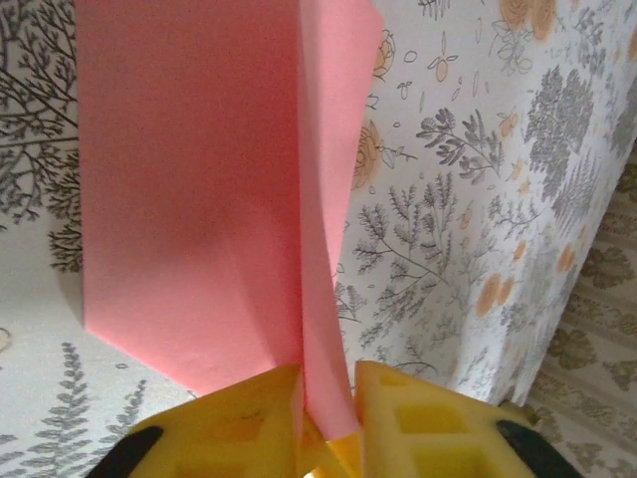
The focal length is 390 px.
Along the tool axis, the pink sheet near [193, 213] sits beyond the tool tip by 3.0 cm.
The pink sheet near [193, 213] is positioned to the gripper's left.
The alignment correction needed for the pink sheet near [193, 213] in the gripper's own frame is 3.7 cm left and 3.2 cm up.
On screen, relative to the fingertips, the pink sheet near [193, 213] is higher.
